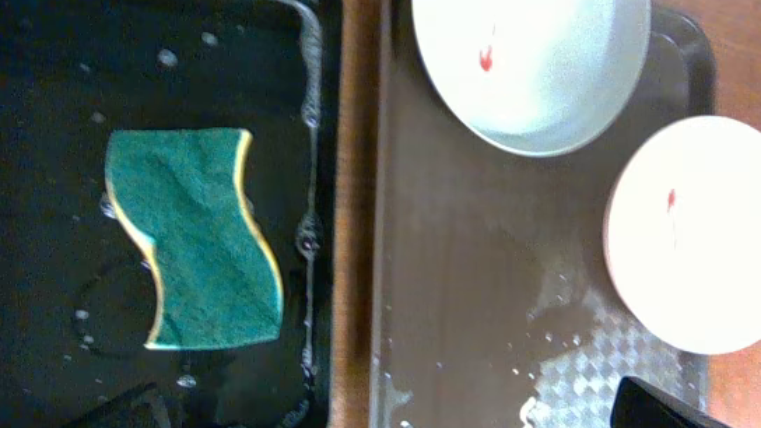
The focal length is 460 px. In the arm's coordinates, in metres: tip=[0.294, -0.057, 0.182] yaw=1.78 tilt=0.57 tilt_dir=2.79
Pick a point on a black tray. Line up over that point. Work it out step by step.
Black tray: pixel (28, 107)
Spot straight below the gripper: (289, 307)
Gap right in the picture: about -0.134 m
Gap up in the picture: about 0.106 m
Picture right, in the arm's axes = (cos(yaw), sin(yaw)) = (cos(1.78), sin(1.78)) = (-0.208, 0.978)
Picture up, in the arm's axes = (-sin(yaw), cos(yaw)) = (-0.978, -0.208)
Move = gap right * picture right + gap up * picture up = -0.134 * (-0.208, 0.978) + 0.106 * (-0.978, -0.208) = (-0.076, -0.153) m
Goal = tip + move = (0.294, -0.057) + (-0.076, -0.153) = (0.218, -0.210) m
Distance to move = sqrt((-0.076)^2 + (-0.153)^2) = 0.171 m
Lined up already (within 0.02 m)? 0.171 >= 0.02, so no
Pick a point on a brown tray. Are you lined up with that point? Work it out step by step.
Brown tray: pixel (476, 315)
Spot straight below the gripper: (289, 307)
Gap right in the picture: about 0.129 m
Gap up in the picture: about -0.010 m
Picture right, in the arm's axes = (cos(yaw), sin(yaw)) = (cos(1.78), sin(1.78)) = (-0.208, 0.978)
Picture up, in the arm's axes = (-sin(yaw), cos(yaw)) = (-0.978, -0.208)
Move = gap right * picture right + gap up * picture up = 0.129 * (-0.208, 0.978) + (-0.010) * (-0.978, -0.208) = (-0.017, 0.128) m
Goal = tip + move = (0.294, -0.057) + (-0.017, 0.128) = (0.277, 0.071) m
Distance to move = sqrt((-0.017)^2 + 0.128^2) = 0.129 m
Lined up (within 0.02 m)? 0.129 >= 0.02, so no
